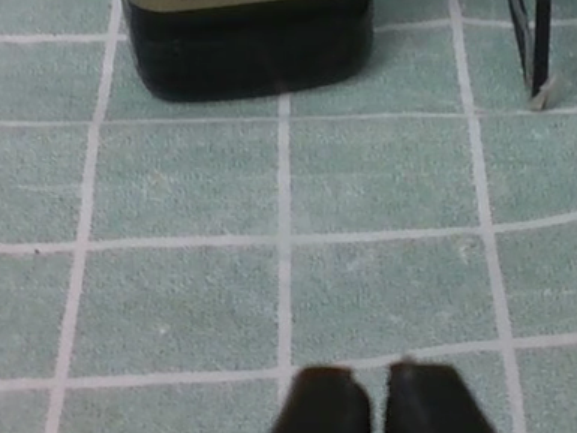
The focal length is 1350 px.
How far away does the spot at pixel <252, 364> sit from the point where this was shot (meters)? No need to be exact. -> 0.29 m
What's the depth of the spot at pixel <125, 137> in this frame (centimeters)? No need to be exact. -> 35 cm
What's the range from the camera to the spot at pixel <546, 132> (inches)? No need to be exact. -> 14 in
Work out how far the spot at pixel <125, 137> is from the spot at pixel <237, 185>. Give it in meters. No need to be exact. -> 0.03 m
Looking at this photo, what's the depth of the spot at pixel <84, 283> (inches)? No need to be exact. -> 12 in
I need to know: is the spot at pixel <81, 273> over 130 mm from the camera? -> Yes
